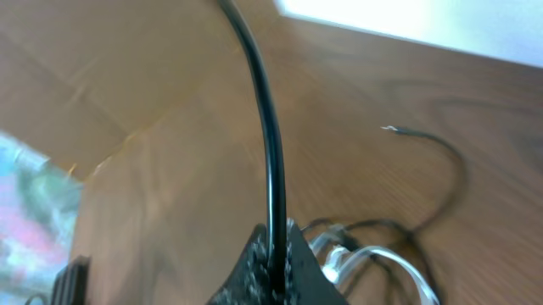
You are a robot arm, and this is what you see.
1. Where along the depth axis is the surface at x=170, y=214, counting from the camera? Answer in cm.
51.2
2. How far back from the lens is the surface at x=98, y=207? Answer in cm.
67.3
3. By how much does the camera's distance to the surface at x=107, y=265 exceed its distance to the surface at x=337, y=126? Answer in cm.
8.0
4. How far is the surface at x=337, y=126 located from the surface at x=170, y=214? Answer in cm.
33.9
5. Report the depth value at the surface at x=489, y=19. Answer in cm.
33.9
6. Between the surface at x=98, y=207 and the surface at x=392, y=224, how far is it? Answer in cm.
67.0
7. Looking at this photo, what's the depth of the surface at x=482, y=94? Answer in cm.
34.4
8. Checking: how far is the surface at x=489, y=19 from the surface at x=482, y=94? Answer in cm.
9.3
